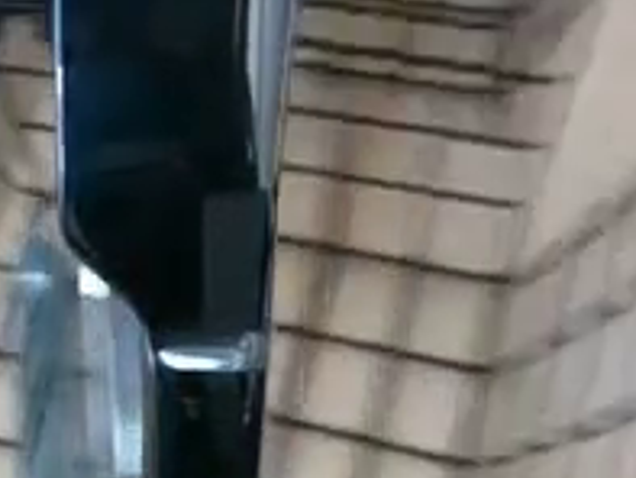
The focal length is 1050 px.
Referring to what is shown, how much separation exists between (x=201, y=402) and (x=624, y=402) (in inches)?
9.76

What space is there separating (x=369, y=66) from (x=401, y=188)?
4.5 centimetres

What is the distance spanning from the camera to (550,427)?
31.7 cm

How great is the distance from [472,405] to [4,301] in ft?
0.503

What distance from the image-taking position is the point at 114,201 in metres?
0.090

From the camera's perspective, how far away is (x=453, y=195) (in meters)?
0.345

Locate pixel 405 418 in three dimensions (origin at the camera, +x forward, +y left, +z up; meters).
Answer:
(0.320, -0.025, -0.054)

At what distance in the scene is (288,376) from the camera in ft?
1.071

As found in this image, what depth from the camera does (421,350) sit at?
32.7cm

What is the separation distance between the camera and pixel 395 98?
1.177ft

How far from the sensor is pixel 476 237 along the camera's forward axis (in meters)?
0.340

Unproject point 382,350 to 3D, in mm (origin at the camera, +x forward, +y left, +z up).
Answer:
(328, -19, -34)

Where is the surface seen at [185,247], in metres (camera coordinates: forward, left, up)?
(0.091, 0.012, -0.001)

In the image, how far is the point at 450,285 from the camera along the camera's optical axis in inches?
13.17

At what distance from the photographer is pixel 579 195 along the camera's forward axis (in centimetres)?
34.3
